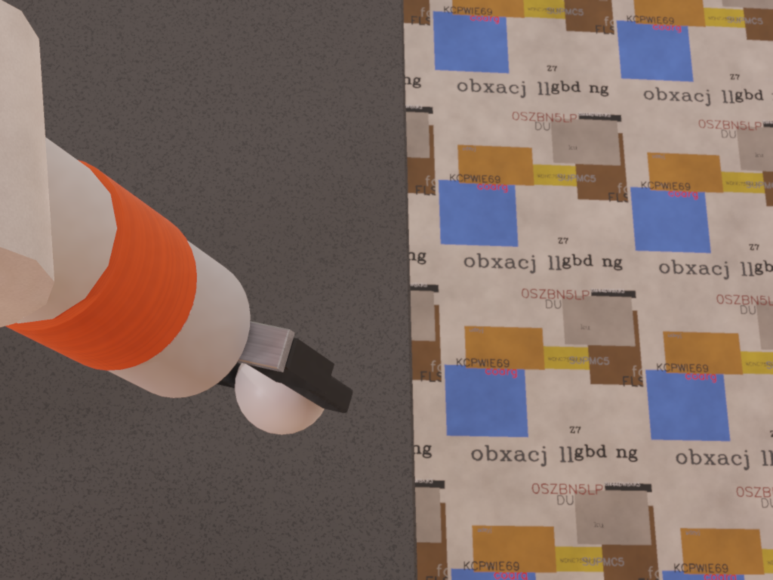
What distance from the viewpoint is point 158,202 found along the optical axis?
950mm

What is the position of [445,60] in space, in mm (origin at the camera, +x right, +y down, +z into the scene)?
(67, -258, 1824)

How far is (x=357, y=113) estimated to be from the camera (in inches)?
38.92

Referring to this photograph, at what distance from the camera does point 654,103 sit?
72.24 inches

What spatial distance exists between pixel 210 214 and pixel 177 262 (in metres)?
0.382

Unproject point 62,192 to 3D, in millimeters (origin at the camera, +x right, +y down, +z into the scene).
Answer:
(-100, -30, 503)

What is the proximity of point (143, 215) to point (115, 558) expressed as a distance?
359mm

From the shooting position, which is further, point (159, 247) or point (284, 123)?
point (284, 123)

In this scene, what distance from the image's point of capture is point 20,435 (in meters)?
0.887

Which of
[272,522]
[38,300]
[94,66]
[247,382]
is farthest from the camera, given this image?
[94,66]

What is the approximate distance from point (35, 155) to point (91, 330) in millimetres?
90

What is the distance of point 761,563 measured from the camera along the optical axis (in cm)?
164.1

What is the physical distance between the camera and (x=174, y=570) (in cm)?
86.8

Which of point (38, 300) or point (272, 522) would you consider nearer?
point (38, 300)

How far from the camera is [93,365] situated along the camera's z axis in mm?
582

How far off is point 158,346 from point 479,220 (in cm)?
119.2

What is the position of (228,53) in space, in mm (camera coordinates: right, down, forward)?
(-97, -145, 994)

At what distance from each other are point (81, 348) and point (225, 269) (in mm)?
91

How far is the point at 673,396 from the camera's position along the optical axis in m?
1.700

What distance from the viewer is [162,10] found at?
1000 millimetres

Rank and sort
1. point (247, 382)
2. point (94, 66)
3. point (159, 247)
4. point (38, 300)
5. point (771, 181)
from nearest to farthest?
point (38, 300)
point (159, 247)
point (247, 382)
point (94, 66)
point (771, 181)

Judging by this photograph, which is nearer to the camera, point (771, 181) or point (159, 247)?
point (159, 247)
